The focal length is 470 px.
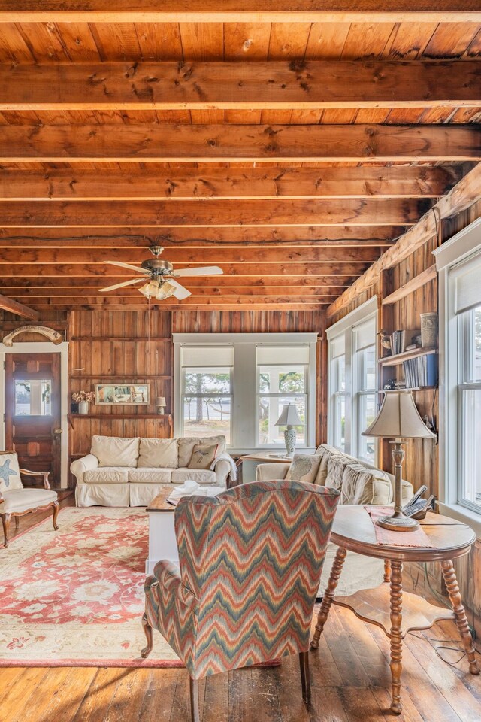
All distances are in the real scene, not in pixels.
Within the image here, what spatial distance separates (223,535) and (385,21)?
2162 millimetres

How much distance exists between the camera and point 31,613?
122 inches

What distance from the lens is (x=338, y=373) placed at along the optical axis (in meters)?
7.31

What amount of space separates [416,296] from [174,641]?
3165mm

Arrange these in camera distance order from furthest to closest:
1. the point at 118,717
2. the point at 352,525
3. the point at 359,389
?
the point at 359,389 → the point at 352,525 → the point at 118,717

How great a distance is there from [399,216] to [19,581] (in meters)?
4.20

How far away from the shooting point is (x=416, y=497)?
278 centimetres

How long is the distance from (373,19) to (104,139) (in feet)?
5.46

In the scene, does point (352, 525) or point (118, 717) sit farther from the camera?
point (352, 525)

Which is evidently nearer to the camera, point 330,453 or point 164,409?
point 330,453

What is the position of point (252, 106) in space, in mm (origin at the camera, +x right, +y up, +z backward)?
(63, 1285, -2355)

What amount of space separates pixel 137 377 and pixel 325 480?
394 cm

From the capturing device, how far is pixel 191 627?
190 cm

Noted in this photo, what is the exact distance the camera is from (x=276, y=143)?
2.85m

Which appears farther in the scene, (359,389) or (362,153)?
(359,389)

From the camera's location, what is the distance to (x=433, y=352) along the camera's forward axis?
11.2 ft

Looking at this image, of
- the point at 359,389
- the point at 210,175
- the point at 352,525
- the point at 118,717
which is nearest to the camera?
the point at 118,717

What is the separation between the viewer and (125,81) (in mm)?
2314

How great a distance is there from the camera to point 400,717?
2059 millimetres

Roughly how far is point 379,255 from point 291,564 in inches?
142

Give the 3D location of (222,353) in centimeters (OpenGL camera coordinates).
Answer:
(-29, 13, -761)

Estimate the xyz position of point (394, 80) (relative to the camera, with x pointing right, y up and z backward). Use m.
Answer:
(0.77, 1.40, -2.33)

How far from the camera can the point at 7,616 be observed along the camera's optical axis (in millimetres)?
3053
